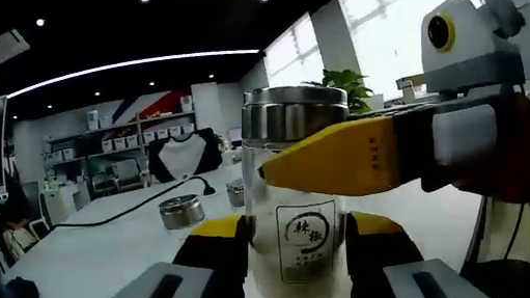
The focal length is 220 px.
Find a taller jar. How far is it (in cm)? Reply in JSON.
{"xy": [297, 254], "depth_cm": 8.1}
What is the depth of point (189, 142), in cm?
118.6
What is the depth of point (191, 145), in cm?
117.7
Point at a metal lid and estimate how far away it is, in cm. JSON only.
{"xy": [278, 114], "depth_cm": 8.7}
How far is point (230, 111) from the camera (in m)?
5.313
